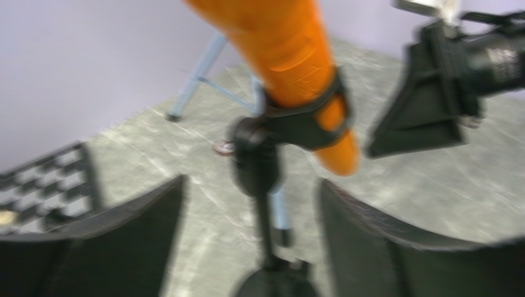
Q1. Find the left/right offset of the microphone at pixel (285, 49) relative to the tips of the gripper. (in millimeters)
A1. 15 mm right

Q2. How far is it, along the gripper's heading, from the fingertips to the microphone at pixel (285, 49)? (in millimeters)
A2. ~10 mm

